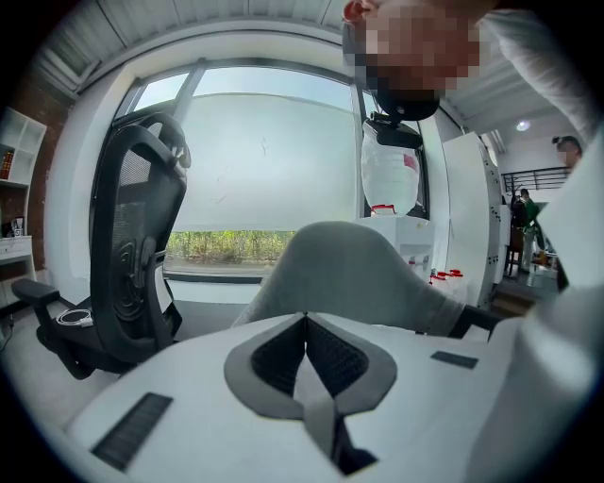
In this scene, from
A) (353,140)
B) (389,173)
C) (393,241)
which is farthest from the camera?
(353,140)

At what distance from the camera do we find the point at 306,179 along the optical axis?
40.30 inches

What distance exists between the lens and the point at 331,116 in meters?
1.00

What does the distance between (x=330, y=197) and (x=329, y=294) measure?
0.93m

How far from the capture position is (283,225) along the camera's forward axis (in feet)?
3.37

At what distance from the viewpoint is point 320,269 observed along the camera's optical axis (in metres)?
0.30

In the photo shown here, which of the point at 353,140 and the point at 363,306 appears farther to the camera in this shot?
the point at 353,140

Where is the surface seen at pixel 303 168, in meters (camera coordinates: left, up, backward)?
(-0.011, 0.568, -1.009)

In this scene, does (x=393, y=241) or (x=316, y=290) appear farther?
(x=393, y=241)

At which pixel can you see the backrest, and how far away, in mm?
(349,274), 311 mm

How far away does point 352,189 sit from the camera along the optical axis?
3.650 feet

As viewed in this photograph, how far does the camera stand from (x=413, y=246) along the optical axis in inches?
17.76

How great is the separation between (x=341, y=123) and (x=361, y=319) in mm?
1458

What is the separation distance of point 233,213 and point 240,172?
12.12 inches

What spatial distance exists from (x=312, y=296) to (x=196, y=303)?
0.70 meters

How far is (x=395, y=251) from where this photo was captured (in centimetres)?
32.1

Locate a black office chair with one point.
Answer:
(133,256)

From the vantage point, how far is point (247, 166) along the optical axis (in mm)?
923

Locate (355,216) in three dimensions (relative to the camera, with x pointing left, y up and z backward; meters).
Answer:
(-0.450, 0.221, -1.143)
